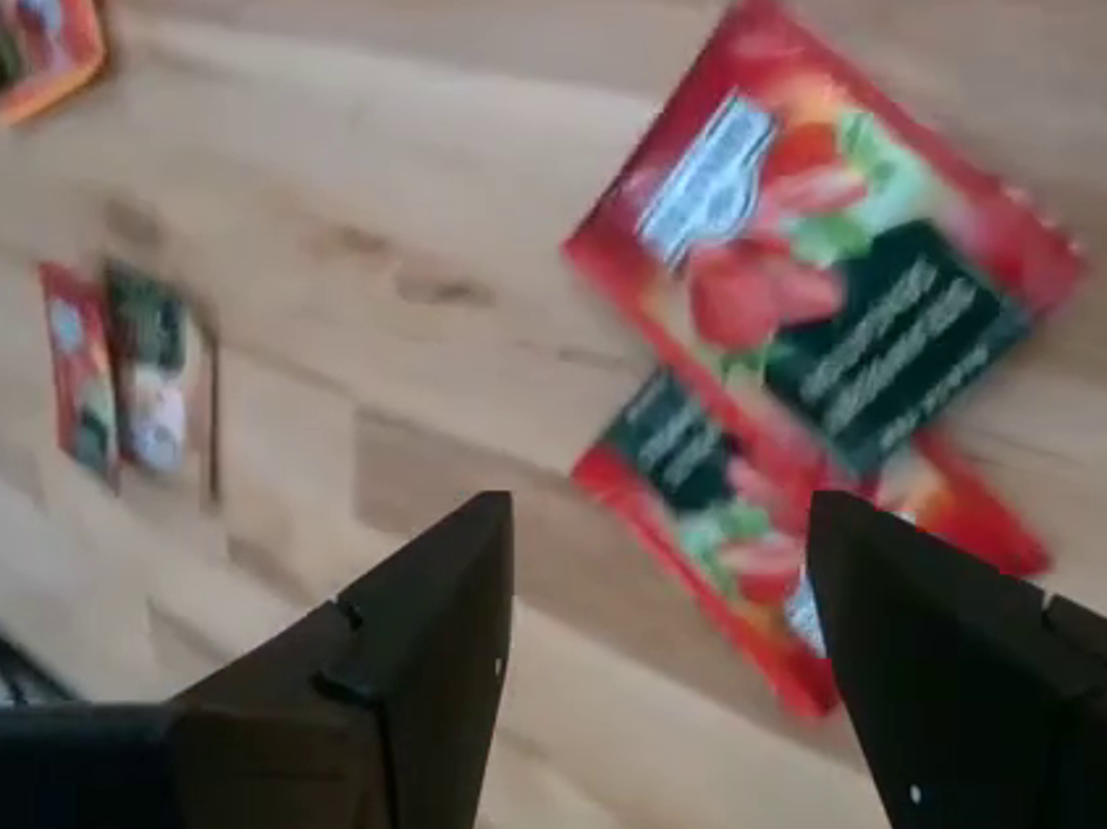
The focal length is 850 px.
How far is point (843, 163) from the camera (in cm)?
14.6
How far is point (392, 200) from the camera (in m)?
0.212
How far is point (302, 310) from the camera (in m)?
0.241
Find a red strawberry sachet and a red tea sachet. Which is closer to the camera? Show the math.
Red strawberry sachet: pixel (827, 266), depth ≈ 15.1 cm
Red tea sachet: pixel (74, 308), depth ≈ 29.6 cm
Comparison: 15.1 < 29.6
Answer: red strawberry sachet
